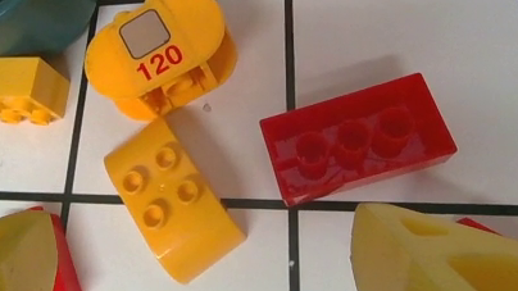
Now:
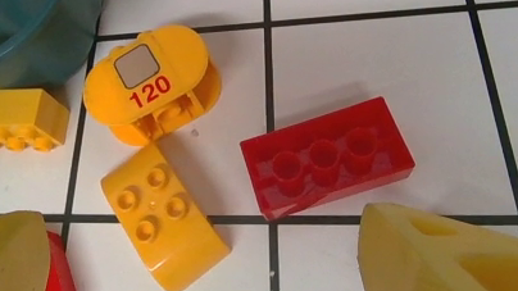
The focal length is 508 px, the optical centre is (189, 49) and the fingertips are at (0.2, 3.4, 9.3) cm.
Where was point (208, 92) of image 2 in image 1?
[223, 64]
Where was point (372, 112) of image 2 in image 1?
[408, 89]
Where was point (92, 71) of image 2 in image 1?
[95, 38]
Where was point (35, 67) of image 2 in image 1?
[31, 33]
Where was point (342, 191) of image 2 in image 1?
[372, 176]
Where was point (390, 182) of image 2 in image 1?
[426, 167]
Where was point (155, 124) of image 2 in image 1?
[164, 98]
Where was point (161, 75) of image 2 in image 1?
[172, 44]
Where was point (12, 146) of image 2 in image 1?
[6, 119]
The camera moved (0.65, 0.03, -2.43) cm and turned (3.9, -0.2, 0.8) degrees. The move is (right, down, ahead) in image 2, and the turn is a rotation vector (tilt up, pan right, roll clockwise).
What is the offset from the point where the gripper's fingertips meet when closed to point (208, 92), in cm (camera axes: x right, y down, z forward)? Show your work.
Same point in image 1: (223, 64)
Lens distortion: small
Corrected for the turn = (223, 64) rotated by (-3.9, 0.2, -0.8) degrees = (225, 98)
Disparity in x = 225 − 208 = 17 px
Pixels from centre = 225 − 189 = 36 px
Depth = (focal length × move right − pixels from centre × move ahead) ÷ disparity = (508 × 0.65 − 36 × (-2.43)) ÷ 17 = (330.2 − (-87.48)) ÷ 17 = 417.68 ÷ 17 = 24.6 cm
Right of the camera = (x − centre x) × depth ÷ focal length = (208 − 189) × 24.6 ÷ 508 = 0.9 cm
Down from the camera = (y − centre y) × depth ÷ focal length = (92 − 49) × 24.6 ÷ 508 = 2.1 cm
From the fingertips = (right, down, depth) − fingertips = (0.9, 2.1, 24.6) − (0.2, 3.4, 9.3) = (0.7, -1.3, 15.3) cm
Between the fingers? no
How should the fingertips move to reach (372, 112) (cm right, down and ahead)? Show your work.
Same point in image 1: (408, 89)
Lens distortion: small
Corrected for the turn = (408, 89) rotated by (-3.9, 0.2, -0.8) degrees = (413, 121)
Disparity in x = 413 − 372 = 41 px
Pixels from centre = 413 − 189 = 224 px
Depth = (focal length × move right − pixels from centre × move ahead) ÷ disparity = (508 × 0.65 − 224 × (-2.43)) ÷ 41 = (330.2 − (-544.32)) ÷ 41 = 874.52 ÷ 41 = 21.3 cm
Right of the camera = (x − centre x) × depth ÷ focal length = (372 − 189) × 21.3 ÷ 508 = 7.7 cm
Down from the camera = (y − centre y) × depth ÷ focal length = (112 − 49) × 21.3 ÷ 508 = 2.6 cm
From the fingertips = (right, down, depth) − fingertips = (7.7, 2.6, 21.3) − (0.2, 3.4, 9.3) = (7.5, -0.8, 12.0) cm
Between the fingers? no
